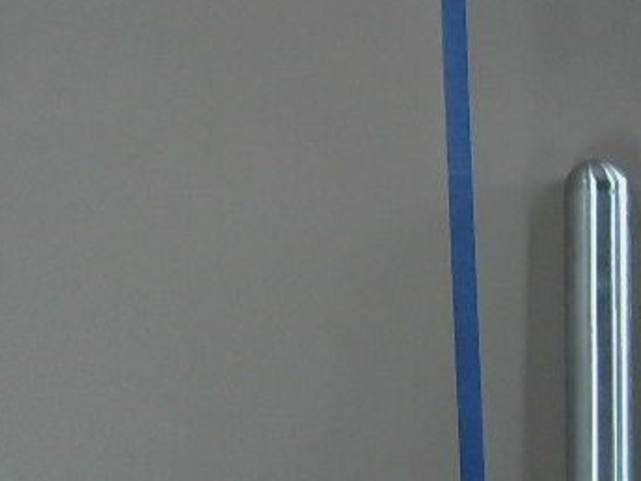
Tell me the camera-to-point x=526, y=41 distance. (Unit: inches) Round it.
14 inches

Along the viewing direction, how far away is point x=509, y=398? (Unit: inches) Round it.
14 inches

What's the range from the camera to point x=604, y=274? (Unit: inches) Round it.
13 inches

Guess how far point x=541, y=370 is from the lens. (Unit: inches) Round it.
14 inches

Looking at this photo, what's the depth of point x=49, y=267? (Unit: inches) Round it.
13 inches

